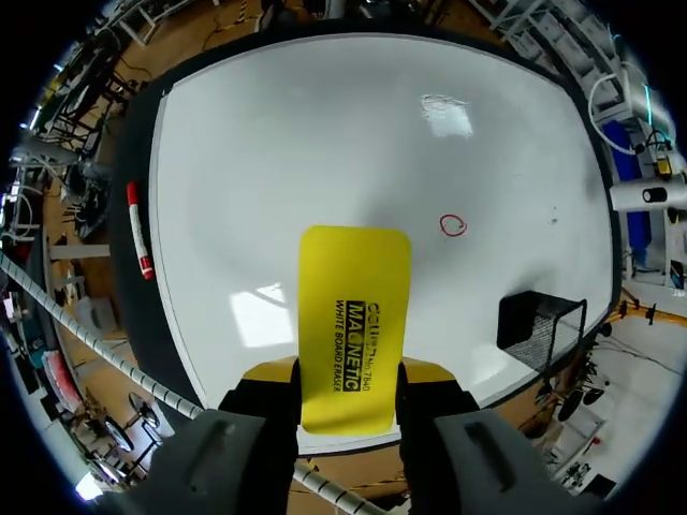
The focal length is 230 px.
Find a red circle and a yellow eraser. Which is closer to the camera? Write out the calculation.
Red circle: at (447, 217), depth ≈ 22.5 cm
Yellow eraser: at (354, 276), depth ≈ 9.4 cm
Compare the depths: 9.4 < 22.5
Closer to the camera: yellow eraser
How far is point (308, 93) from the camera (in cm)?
20.9
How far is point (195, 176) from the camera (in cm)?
20.6
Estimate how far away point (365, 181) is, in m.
0.218
